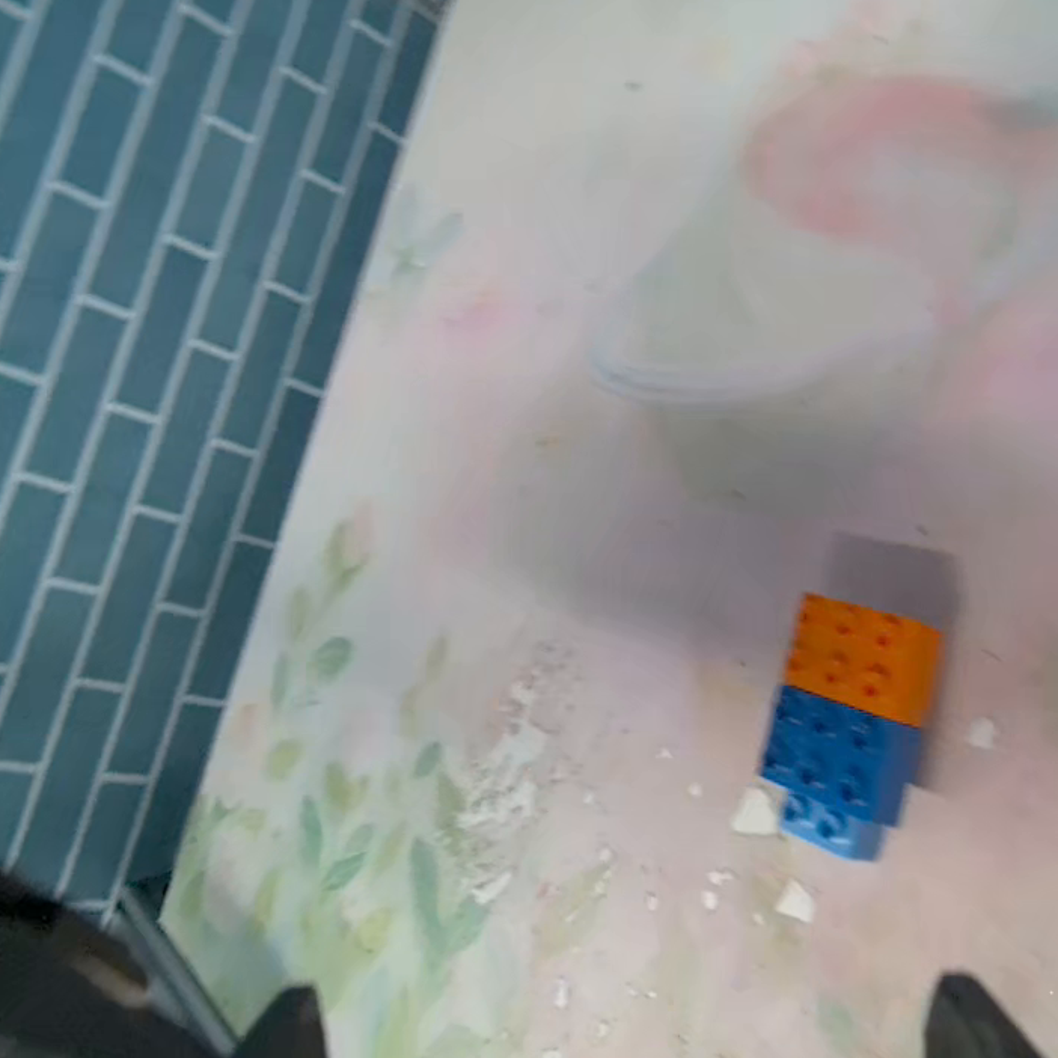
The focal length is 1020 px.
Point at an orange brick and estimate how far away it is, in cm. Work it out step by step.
Location: (859, 656)
Endpoints: (792, 642), (934, 679)
Span in pixels = √((934 - 792)² + (679 - 642)²) = 147 px
Physical span ≈ 4.9 cm
Distance = focal length · physical span / span in pixels = 1020 · 4.9 / 147 = 34.0 cm
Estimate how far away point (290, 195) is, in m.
0.79
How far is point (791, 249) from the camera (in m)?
0.49
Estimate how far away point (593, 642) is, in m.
0.50
